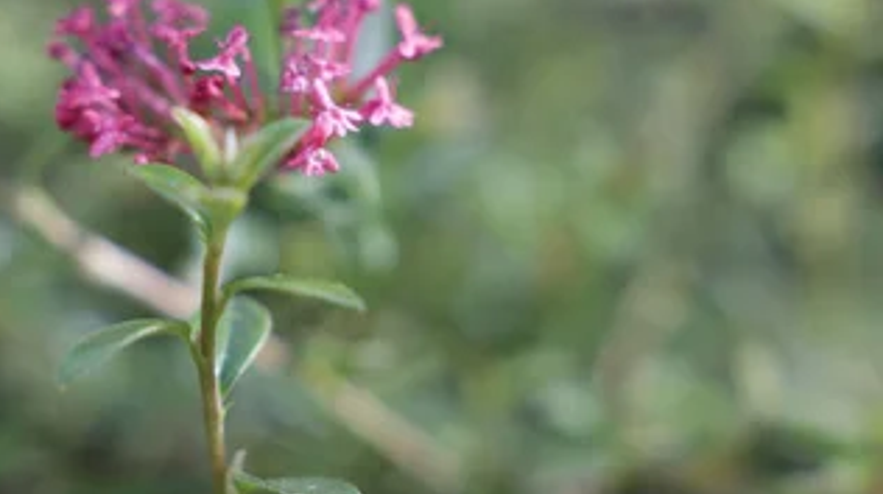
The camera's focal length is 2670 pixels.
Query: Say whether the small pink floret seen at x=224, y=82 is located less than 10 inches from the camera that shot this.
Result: No.
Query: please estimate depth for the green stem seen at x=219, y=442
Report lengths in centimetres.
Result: 28.4 centimetres.
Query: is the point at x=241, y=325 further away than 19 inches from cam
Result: No.
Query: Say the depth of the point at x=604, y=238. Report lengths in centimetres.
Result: 41.9 centimetres.
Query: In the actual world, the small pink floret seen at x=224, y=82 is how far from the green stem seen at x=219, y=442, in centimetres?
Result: 4.9 centimetres.
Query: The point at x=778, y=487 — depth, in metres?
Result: 0.397 metres.
